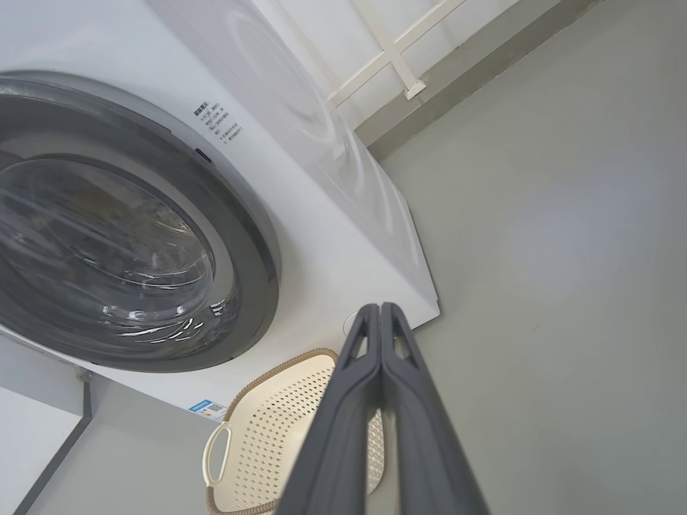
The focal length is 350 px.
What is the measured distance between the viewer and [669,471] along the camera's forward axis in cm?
29.7

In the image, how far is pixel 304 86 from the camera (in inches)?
23.46

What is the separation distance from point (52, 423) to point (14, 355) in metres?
0.34

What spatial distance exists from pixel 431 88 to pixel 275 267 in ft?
2.73

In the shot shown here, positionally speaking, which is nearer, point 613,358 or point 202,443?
point 613,358

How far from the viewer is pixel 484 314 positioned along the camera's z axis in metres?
0.54

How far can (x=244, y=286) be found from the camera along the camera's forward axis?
0.47 meters

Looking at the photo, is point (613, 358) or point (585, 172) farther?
point (585, 172)

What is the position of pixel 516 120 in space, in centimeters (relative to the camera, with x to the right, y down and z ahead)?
(39.9, -31.7, 77.8)

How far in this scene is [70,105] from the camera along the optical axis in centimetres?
32.0

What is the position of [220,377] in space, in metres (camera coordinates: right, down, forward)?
(-0.224, 0.221, 0.662)

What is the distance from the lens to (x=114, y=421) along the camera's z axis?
1.28 metres

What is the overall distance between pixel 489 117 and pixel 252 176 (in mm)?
702

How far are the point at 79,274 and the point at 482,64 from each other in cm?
102.9

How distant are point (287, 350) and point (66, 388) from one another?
4.619ft

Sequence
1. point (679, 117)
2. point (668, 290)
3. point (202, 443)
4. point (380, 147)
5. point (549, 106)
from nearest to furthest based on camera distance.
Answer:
point (668, 290), point (679, 117), point (549, 106), point (202, 443), point (380, 147)

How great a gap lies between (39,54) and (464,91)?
0.94 m

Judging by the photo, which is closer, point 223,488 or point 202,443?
point 223,488

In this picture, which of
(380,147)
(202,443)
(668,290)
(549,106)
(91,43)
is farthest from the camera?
(380,147)

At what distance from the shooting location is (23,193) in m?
0.42

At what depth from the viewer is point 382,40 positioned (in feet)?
3.11

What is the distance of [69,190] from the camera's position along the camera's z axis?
41.6 cm

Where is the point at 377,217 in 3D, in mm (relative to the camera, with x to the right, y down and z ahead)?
(54, -64, 552)
